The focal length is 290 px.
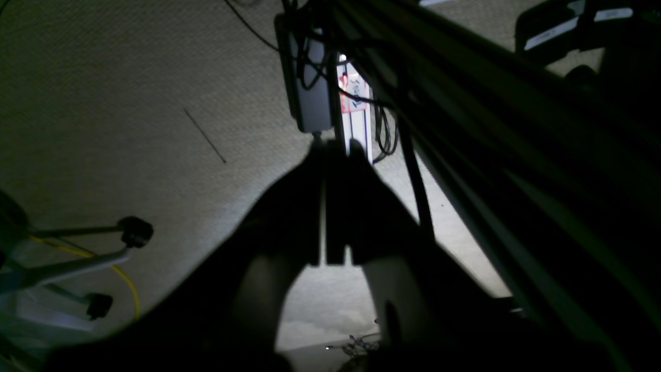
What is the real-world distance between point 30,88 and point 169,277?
65.0cm

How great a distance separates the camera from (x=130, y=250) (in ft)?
2.675

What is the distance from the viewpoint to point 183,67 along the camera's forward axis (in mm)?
578

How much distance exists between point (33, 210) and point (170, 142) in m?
0.440

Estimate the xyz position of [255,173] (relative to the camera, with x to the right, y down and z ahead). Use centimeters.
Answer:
(-19.4, -3.3, 75.4)

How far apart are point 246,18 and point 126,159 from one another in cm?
43.9

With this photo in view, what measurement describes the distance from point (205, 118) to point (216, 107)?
1.51 inches

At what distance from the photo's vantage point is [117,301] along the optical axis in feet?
3.409

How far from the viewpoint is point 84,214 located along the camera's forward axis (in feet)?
2.557

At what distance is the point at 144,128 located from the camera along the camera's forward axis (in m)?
0.648

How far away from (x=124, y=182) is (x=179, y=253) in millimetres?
290

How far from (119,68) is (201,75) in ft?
0.496

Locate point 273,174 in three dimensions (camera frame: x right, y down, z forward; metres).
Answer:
(-0.147, -0.029, 0.762)

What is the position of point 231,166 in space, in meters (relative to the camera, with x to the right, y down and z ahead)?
(-0.248, -0.049, 0.732)

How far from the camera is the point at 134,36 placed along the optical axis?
1.761 ft

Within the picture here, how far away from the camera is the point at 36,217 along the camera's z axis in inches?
30.33

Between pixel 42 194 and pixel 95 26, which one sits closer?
pixel 95 26

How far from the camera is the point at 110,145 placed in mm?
666

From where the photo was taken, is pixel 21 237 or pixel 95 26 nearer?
pixel 95 26

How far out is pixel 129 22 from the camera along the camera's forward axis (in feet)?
1.718
